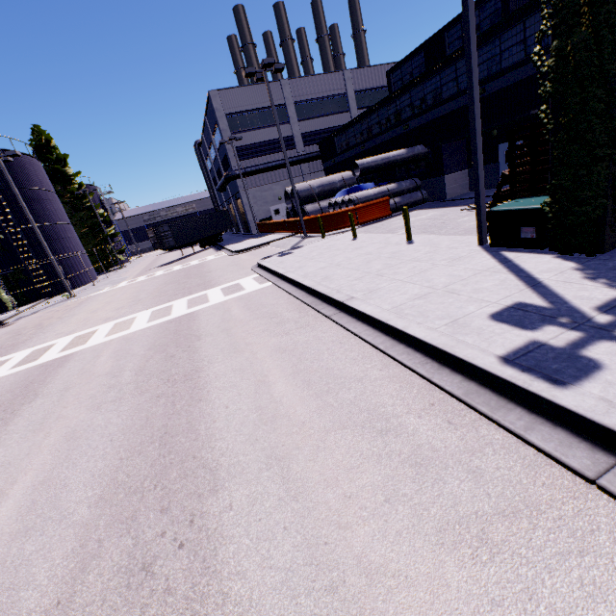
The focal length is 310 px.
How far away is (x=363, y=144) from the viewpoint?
27.1 meters

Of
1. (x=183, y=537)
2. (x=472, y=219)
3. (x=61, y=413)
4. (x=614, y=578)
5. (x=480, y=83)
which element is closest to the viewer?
(x=614, y=578)

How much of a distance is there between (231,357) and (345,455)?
369cm

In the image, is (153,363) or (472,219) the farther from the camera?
(472,219)

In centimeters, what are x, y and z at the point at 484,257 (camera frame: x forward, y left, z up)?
(742, -425, 122)

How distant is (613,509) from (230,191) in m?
45.1

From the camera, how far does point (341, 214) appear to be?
19500mm

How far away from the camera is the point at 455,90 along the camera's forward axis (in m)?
17.8

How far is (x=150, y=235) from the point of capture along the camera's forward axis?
101 feet

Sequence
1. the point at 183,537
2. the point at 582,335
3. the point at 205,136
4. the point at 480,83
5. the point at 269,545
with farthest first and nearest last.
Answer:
the point at 205,136, the point at 480,83, the point at 582,335, the point at 183,537, the point at 269,545

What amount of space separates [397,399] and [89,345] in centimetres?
1030

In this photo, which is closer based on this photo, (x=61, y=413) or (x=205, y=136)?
(x=61, y=413)

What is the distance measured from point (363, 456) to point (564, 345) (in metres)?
2.77

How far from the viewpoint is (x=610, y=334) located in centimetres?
366

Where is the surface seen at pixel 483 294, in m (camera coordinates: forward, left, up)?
(5.55, -3.17, 0.25)

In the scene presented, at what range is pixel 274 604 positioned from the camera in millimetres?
2236

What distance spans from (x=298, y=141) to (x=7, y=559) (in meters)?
39.9

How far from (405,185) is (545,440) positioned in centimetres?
2199

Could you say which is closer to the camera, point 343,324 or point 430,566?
point 430,566

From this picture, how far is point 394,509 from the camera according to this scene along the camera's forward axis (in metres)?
2.66

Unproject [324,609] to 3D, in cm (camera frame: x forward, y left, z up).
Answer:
(214, -12, -210)

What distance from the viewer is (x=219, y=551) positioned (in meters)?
2.70

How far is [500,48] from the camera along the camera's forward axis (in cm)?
1494
